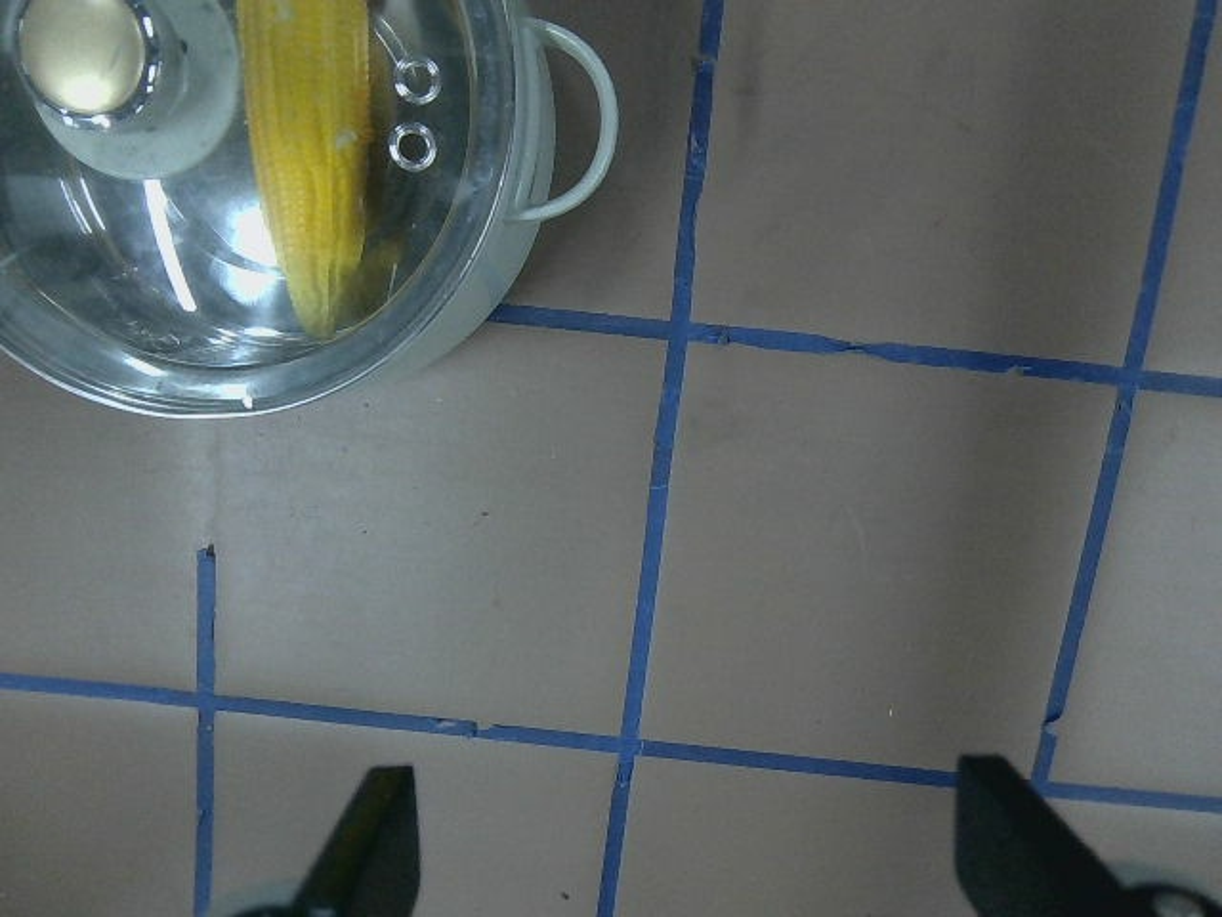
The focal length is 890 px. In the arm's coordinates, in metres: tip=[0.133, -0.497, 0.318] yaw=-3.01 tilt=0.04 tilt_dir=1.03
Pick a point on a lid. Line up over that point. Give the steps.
Lid: at (252, 190)
Spot straight below the gripper: (652, 481)
Gap right in the picture ≈ -0.151 m
Gap up in the picture ≈ 0.138 m
Picture right, in the arm's axes = (cos(yaw), sin(yaw)) = (cos(-3.01), sin(-3.01)) = (-0.991, -0.131)
Picture up, in the arm's axes = (-sin(yaw), cos(yaw)) = (0.131, -0.991)
Move = gap right * picture right + gap up * picture up = -0.151 * (-0.991, -0.131) + 0.138 * (0.131, -0.991) = (0.168, -0.117) m
New position = tip + move = (0.133, -0.497) + (0.168, -0.117) = (0.301, -0.614) m
Distance to move = sqrt(0.168^2 + (-0.117)^2) = 0.205 m
Lined up already (within 0.02 m)? 0.205 >= 0.02, so no
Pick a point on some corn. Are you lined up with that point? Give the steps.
Corn: at (302, 46)
Spot straight below the gripper: (652, 481)
Gap right in the picture ≈ -0.126 m
Gap up in the picture ≈ 0.186 m
Picture right, in the arm's axes = (cos(yaw), sin(yaw)) = (cos(-3.01), sin(-3.01)) = (-0.991, -0.131)
Picture up, in the arm's axes = (-sin(yaw), cos(yaw)) = (0.131, -0.991)
Move = gap right * picture right + gap up * picture up = -0.126 * (-0.991, -0.131) + 0.186 * (0.131, -0.991) = (0.149, -0.168) m
New position = tip + move = (0.133, -0.497) + (0.149, -0.168) = (0.282, -0.665) m
Distance to move = sqrt(0.149^2 + (-0.168)^2) = 0.225 m
Lined up (within 0.02 m)? 0.225 >= 0.02, so no
